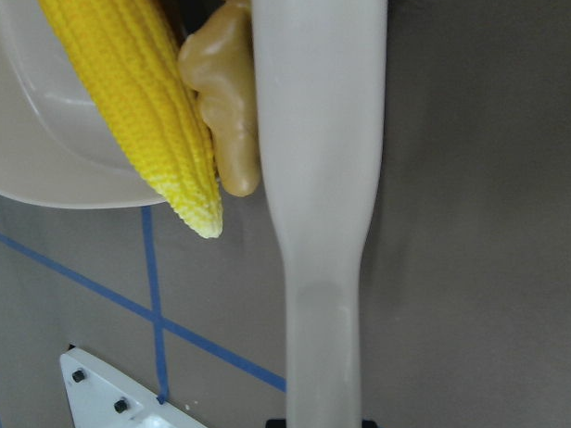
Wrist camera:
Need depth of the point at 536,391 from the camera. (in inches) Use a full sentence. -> The camera is separated from the point at 536,391 by 7.0in.
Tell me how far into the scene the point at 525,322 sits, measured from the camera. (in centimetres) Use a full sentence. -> The depth of the point at 525,322 is 17.2cm.
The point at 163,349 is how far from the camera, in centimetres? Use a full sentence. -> In camera coordinates, the point at 163,349 has a depth of 32.7cm.
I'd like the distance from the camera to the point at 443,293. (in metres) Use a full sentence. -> From where the picture was taken, the point at 443,293 is about 0.188m away.
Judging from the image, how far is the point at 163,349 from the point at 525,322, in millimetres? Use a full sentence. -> The distance of the point at 163,349 from the point at 525,322 is about 251mm.
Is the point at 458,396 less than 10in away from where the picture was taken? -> yep
